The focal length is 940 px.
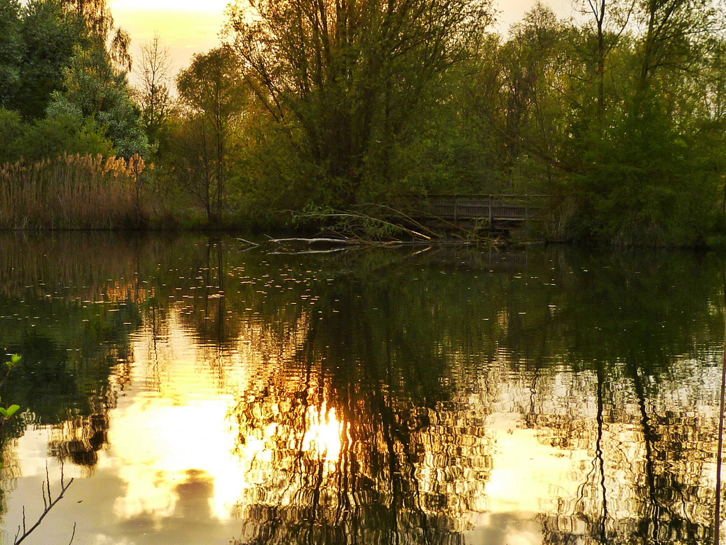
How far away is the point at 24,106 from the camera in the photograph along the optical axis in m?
36.5

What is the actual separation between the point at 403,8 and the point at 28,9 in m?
19.0

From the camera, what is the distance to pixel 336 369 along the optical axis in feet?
23.9

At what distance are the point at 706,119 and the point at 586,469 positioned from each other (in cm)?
2050

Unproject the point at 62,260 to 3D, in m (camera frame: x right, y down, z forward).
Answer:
(-5.70, -0.23, 17.42)

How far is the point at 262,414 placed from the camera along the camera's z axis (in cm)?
583

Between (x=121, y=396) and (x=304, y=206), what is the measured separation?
66.7ft

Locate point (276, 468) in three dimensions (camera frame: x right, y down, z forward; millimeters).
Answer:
(-434, 983, 4689)

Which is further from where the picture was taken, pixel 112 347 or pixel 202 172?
pixel 202 172

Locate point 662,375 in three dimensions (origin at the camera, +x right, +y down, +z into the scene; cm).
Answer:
(225, 78, 735)

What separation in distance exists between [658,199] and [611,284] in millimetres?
9521

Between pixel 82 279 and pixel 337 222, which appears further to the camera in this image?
pixel 337 222

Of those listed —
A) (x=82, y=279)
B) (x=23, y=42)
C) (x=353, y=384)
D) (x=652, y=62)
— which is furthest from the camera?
(x=23, y=42)

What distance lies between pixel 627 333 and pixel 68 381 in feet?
18.0

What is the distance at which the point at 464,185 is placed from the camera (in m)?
33.0

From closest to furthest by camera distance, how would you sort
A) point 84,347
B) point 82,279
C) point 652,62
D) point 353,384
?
point 353,384 < point 84,347 < point 82,279 < point 652,62

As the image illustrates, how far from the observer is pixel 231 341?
8.64 m

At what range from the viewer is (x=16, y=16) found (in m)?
35.9

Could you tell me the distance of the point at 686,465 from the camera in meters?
4.95

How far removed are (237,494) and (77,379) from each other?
291cm

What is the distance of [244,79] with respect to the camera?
89.2 ft

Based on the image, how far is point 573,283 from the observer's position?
1454 centimetres

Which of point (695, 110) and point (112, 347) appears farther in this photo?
point (695, 110)
